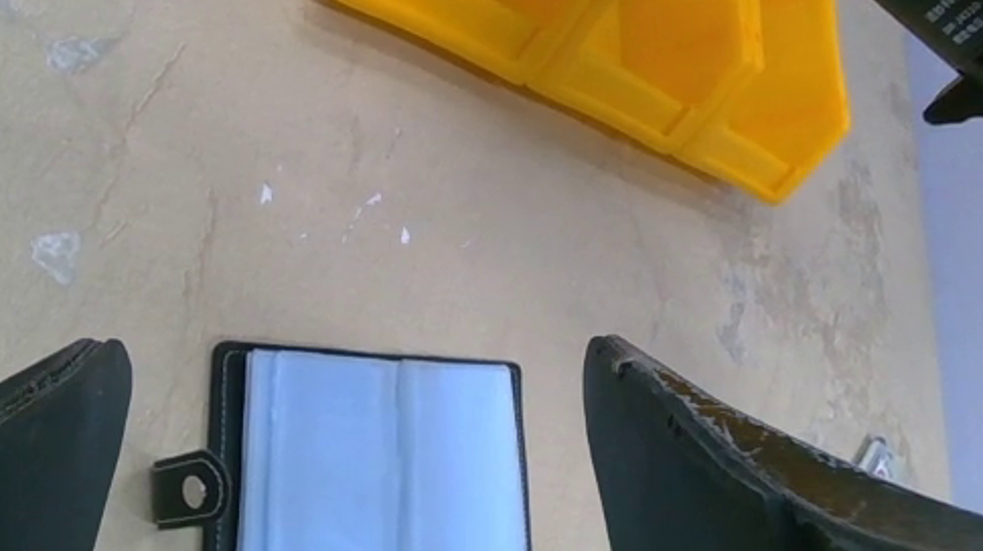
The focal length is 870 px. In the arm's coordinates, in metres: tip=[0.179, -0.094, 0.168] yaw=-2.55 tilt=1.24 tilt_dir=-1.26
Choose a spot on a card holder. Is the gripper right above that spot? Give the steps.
Card holder: at (209, 485)
Going straight down, the gripper lands at: (35, 414)
Gap right in the image ≈ 0.041 m
Gap up in the image ≈ -0.020 m
Image right, in the arm's axes = (cos(yaw), sin(yaw)) = (cos(-2.55), sin(-2.55)) = (-0.830, -0.558)
Image up, in the arm's axes = (-sin(yaw), cos(yaw)) = (0.558, -0.830)
Move = gap right * image right + gap up * image up = 0.041 * (-0.830, -0.558) + (-0.020) * (0.558, -0.830) = (-0.045, -0.006) m
Target = tip + move = (0.179, -0.094) + (-0.045, -0.006) = (0.134, -0.100) m
Length of the move = sqrt((-0.045)^2 + (-0.006)^2) = 0.045 m
Lined up (within 0.02 m)? 0.045 >= 0.02, so no
